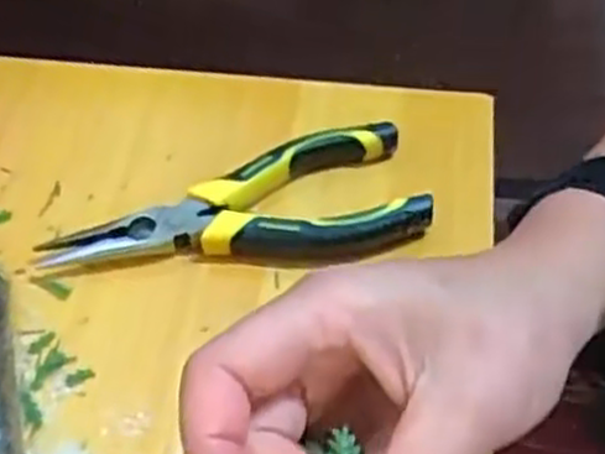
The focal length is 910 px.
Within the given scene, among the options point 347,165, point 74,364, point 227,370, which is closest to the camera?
point 227,370

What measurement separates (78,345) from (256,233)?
0.082 m

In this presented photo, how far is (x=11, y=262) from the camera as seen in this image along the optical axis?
39.0 cm

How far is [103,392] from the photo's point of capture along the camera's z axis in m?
0.352

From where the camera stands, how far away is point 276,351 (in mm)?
223

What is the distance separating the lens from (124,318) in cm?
37.1

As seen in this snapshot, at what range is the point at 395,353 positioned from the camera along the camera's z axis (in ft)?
0.755

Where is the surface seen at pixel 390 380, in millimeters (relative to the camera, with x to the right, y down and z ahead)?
(22, 38, 231)

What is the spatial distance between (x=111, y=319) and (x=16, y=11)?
20.95 inches

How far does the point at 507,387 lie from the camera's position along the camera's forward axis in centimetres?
23.2

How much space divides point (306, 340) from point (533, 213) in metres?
0.100

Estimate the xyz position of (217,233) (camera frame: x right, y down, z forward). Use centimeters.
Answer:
(-3.5, 0.2, 37.6)

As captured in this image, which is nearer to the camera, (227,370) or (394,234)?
(227,370)

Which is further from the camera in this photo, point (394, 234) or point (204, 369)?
point (394, 234)

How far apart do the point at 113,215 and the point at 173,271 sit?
40 millimetres

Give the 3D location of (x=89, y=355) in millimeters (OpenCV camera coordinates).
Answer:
(-82, 49, 360)

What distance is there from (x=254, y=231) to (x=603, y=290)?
0.157 m

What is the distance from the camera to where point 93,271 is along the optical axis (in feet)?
1.259

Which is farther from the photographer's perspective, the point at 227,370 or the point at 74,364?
the point at 74,364

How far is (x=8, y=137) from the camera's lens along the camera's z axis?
0.435 m

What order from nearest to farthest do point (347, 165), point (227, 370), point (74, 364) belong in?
point (227, 370) < point (74, 364) < point (347, 165)

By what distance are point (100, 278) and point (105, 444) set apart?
0.238 feet

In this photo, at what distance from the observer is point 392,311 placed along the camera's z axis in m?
0.232
